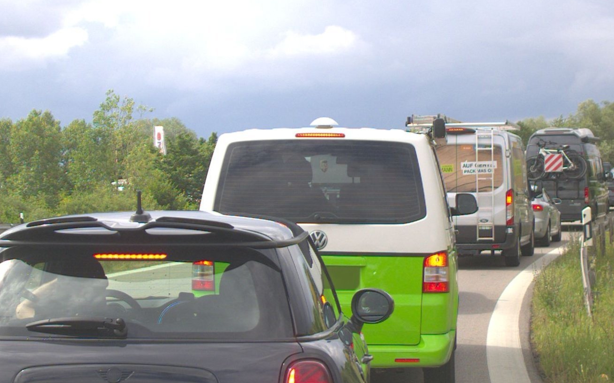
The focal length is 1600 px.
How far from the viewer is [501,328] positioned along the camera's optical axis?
1712 centimetres

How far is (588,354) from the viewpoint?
13340mm

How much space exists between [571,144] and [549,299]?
984 inches

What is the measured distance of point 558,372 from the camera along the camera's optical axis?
13.2 meters

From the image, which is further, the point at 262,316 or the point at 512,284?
the point at 512,284

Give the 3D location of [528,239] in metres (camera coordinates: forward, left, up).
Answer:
(27.94, -3.85, -0.82)

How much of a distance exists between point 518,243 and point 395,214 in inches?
676

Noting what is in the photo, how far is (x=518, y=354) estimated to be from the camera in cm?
1467

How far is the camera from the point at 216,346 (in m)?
5.28

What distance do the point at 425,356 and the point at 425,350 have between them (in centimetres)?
7

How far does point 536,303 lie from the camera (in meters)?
20.5

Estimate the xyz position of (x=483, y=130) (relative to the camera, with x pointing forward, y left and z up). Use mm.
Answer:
(28016, -3065, 1062)

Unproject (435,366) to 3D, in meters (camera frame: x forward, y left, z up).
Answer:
(10.80, -0.86, -1.17)

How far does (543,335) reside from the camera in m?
16.6

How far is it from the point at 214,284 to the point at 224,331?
0.54 ft

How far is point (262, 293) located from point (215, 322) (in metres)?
0.18

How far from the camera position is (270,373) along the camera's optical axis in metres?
5.28

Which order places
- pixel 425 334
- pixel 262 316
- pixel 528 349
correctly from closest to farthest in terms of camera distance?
pixel 262 316
pixel 425 334
pixel 528 349

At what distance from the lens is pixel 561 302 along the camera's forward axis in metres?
18.7

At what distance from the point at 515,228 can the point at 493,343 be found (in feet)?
40.8

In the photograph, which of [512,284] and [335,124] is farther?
[512,284]

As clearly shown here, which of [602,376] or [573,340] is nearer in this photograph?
[602,376]

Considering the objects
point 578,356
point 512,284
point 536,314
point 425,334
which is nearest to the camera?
point 425,334
